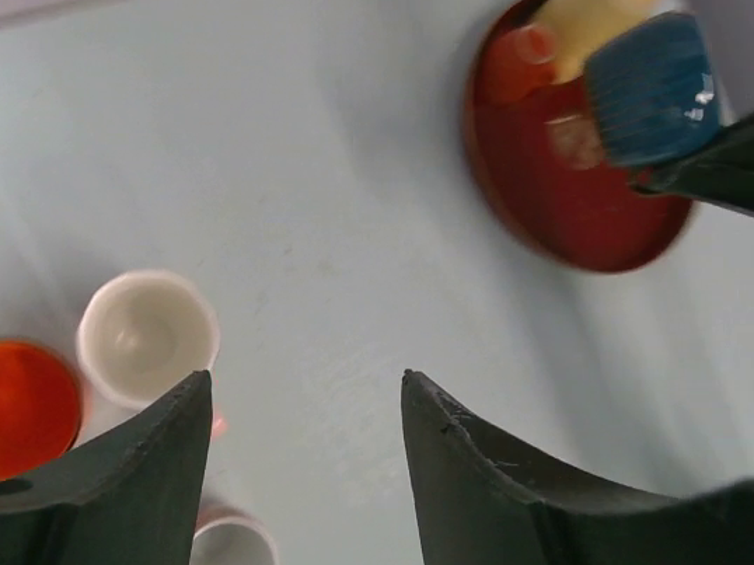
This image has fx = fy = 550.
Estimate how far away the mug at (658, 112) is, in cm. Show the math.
Actual span ~ 8.0 cm
Edge pixels: (632, 29), (673, 158)
Span in the image = sqrt((673 - 632)**2 + (158 - 29)**2) = 135 px
Depth = focal length * actual span / span in the image = 550 * 8.0 / 135 = 32.6 cm
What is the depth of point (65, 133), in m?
0.431
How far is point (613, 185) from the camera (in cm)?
58.8
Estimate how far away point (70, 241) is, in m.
0.425
